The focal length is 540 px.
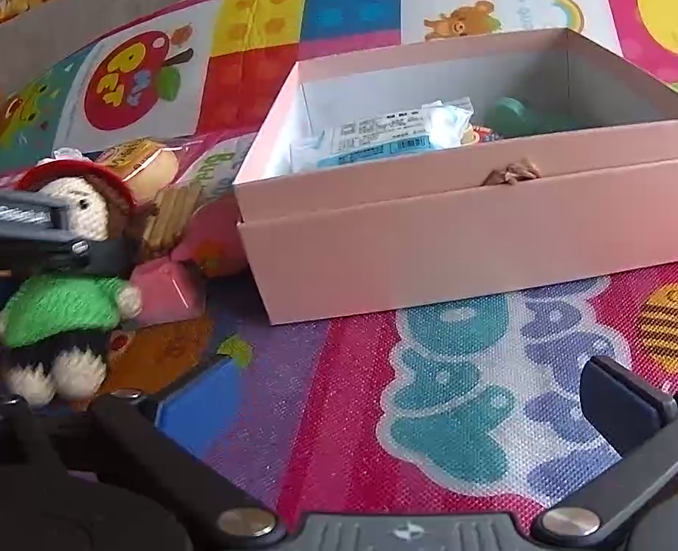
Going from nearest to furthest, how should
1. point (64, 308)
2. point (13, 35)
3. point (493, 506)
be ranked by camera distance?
point (493, 506) → point (64, 308) → point (13, 35)

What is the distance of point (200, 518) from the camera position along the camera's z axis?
0.196 feet

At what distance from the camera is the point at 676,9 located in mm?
392

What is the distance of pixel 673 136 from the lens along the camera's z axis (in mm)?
179

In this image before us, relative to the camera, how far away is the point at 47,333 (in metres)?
0.215

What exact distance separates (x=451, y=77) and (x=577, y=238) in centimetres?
19.8

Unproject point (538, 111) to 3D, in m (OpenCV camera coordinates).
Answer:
(0.135, -0.111, 0.346)

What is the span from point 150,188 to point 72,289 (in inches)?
6.01

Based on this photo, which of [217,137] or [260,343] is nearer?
[260,343]

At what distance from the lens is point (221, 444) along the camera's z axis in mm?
188

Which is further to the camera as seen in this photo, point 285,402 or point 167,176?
point 167,176

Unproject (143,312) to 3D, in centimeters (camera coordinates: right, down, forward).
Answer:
(-9.1, 1.8, 24.5)

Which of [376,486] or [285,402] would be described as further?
[285,402]

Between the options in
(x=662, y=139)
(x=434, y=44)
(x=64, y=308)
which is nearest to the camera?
(x=662, y=139)

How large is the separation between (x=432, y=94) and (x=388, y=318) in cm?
20.7

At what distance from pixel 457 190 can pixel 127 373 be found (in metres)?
0.159

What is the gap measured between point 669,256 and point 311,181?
0.497ft

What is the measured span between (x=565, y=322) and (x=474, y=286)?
1.56 inches

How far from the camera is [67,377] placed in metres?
0.214

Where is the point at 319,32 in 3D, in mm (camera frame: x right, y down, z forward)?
(-23, -231, 492)

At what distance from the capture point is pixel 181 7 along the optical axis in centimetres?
57.6

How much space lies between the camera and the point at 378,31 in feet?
1.556

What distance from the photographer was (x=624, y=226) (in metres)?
0.197
